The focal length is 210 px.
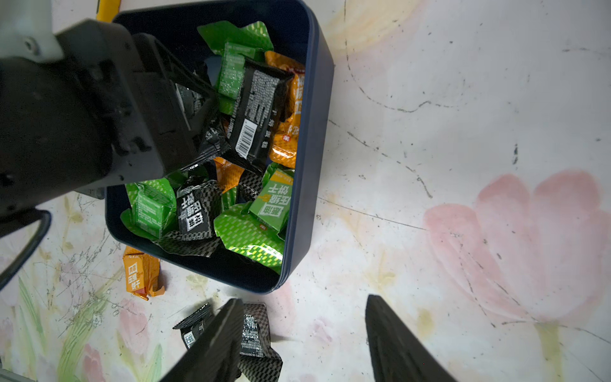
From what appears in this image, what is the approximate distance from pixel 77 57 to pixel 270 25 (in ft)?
0.395

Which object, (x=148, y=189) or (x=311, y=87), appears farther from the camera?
(x=148, y=189)

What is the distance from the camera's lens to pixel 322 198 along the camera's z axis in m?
0.193

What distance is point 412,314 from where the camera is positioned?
0.580 feet

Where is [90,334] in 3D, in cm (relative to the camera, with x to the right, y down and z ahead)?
(-32.1, 20.8, 32.4)

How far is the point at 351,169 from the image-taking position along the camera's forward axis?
183 mm

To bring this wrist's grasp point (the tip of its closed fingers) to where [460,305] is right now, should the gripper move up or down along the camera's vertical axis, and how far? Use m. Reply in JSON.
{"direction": "down", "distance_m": 0.034}

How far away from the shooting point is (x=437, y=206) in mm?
165

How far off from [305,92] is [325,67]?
0.125 feet

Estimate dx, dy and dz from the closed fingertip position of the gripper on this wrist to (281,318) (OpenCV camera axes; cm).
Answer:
(-2.1, 7.2, 12.2)

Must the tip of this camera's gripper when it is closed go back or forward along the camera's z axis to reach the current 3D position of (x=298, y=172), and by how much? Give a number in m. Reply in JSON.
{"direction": "forward", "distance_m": 0.043}

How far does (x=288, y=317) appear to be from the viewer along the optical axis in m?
0.214

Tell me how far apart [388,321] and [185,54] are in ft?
0.906

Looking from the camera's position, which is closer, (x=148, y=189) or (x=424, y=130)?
(x=424, y=130)

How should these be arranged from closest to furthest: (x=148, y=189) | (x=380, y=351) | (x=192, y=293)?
(x=380, y=351), (x=148, y=189), (x=192, y=293)

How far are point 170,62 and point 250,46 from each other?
77mm

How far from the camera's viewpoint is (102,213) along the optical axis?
29.4cm

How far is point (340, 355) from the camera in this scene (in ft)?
0.656

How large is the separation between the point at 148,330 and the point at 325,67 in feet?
1.189

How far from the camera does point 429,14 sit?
0.157 metres

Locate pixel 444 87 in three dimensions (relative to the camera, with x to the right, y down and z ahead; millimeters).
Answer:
(105, -69, 157)

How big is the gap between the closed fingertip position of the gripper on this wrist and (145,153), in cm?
10.6

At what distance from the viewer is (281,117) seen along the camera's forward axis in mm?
166

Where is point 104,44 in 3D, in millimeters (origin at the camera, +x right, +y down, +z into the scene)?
(-83, -56, 90)

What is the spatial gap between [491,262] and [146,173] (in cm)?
23.4

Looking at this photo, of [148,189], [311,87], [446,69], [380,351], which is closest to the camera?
[380,351]

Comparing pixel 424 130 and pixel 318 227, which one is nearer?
pixel 424 130
